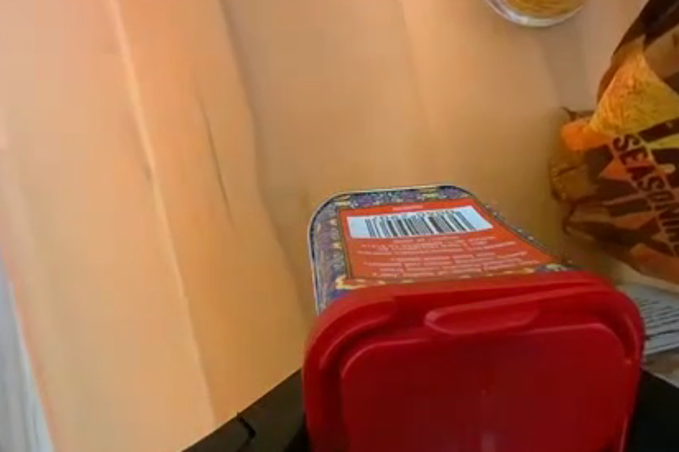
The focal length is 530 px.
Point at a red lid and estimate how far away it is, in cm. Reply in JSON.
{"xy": [472, 419], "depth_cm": 6.9}
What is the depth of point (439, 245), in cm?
8.6
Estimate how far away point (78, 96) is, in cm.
16.3
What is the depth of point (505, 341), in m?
0.066
